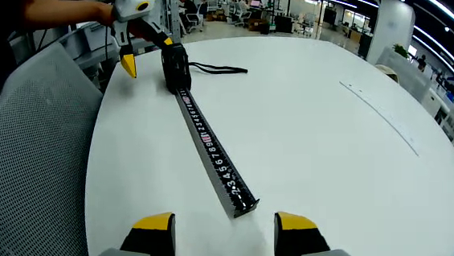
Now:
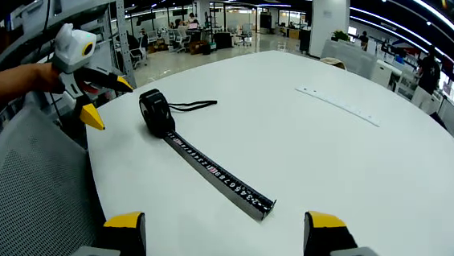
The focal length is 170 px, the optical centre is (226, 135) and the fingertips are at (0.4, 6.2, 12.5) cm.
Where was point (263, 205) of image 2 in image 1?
[243, 200]
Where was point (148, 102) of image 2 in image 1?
[167, 54]
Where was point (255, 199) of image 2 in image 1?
[236, 188]
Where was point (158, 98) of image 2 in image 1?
[178, 51]
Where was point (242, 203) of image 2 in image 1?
[219, 188]
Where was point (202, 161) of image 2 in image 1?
[200, 126]
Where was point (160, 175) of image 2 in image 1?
[154, 129]
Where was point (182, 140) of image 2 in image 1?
[191, 100]
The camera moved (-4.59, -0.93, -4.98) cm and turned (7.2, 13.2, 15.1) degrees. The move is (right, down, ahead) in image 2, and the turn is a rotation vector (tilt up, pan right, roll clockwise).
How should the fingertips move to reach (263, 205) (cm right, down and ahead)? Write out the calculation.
Match in image 1: (243, 200)
Lens distortion: small
Without the rotation = (243, 200) rotated by (-7.2, -13.2, -15.1) degrees = (224, 223)
Shift in x = 224 − 263 = -39 px
Pixels from centre = 224 − 226 = -2 px
Depth = (focal length × move right − pixels from centre × move ahead) ÷ shift = (170 × (-4.59) − (-2) × (-4.98)) ÷ (-39) = (-780.3 − 9.96) ÷ (-39) = -790.26 ÷ (-39) = 20.3 cm
Right of the camera ≈ 4.9 cm
Down from the camera ≈ 9.1 cm
Offset = (right, down, depth) − fingertips = (4.9, 9.1, 20.3) − (0.4, 6.2, 12.5) = (4.5, 2.9, 7.8) cm
Would closing now pinch that exact spot? no
